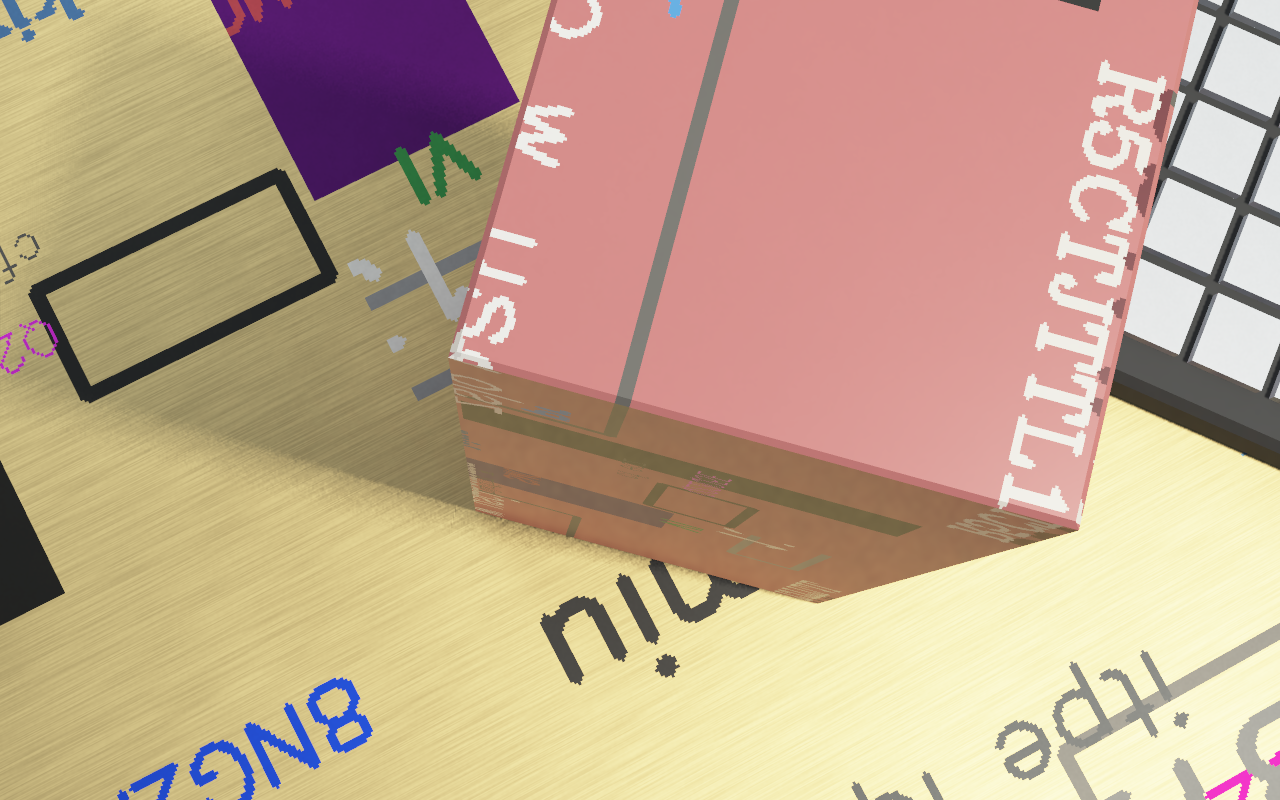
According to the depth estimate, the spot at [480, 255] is twenty-two centimetres from the camera.
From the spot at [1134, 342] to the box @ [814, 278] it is twenty centimetres.
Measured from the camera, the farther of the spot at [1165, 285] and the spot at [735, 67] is the spot at [1165, 285].
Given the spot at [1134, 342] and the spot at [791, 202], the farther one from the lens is the spot at [1134, 342].
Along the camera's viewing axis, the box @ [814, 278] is twenty-two centimetres out.
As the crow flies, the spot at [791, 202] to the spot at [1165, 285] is twenty centimetres.
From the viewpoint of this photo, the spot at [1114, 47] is twenty-two centimetres away.
